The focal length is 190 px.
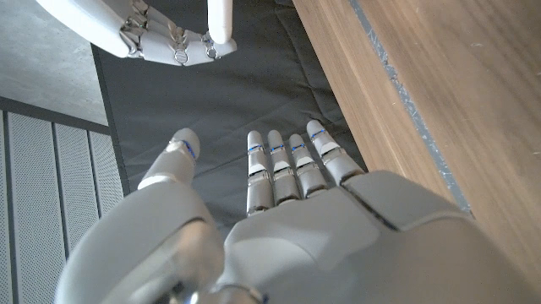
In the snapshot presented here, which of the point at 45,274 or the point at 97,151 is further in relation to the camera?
the point at 97,151

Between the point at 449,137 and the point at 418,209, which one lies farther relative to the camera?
the point at 449,137

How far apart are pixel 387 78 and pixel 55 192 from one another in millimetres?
1592

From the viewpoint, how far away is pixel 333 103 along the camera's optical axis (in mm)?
537

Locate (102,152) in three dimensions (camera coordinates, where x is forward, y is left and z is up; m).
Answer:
(1.304, 1.134, 0.028)

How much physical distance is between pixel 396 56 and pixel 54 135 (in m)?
1.726

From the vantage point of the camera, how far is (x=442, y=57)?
0.176 metres

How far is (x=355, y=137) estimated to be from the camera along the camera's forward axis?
48.7cm

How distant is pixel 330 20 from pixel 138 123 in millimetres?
734

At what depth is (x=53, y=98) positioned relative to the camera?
113.8cm

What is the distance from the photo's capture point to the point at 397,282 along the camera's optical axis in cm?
4.6

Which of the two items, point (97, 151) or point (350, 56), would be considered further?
point (97, 151)

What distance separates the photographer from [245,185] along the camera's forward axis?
1.961 ft

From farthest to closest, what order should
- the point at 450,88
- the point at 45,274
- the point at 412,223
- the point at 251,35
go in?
the point at 45,274 > the point at 251,35 > the point at 450,88 > the point at 412,223

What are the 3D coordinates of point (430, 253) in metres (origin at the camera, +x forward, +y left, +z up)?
(0.048, -0.042, -0.023)

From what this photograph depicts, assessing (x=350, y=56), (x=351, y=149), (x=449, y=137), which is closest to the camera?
(x=449, y=137)

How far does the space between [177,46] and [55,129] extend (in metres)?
1.557

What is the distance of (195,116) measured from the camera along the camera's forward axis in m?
0.664

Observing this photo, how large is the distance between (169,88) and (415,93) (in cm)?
74.0

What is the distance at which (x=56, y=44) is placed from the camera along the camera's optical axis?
895 millimetres

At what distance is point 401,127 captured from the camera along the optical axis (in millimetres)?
278

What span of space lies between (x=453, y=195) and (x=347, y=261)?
0.268 m

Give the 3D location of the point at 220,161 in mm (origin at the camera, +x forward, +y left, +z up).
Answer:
(627, 154, -15)
